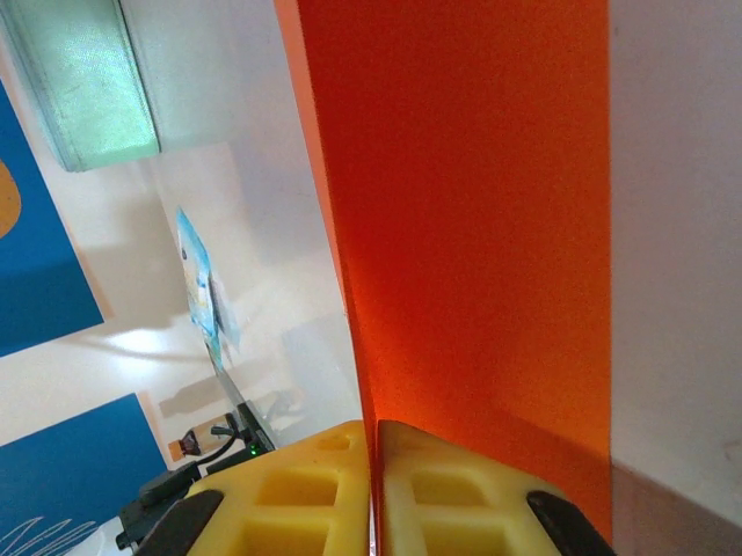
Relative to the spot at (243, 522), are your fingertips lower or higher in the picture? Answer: higher
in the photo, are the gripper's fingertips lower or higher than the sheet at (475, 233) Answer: lower
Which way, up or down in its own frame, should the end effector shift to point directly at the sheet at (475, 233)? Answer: up
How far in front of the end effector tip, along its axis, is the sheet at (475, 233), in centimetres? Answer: 1.6 cm
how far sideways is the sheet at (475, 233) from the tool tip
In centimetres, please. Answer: 2.0 cm right
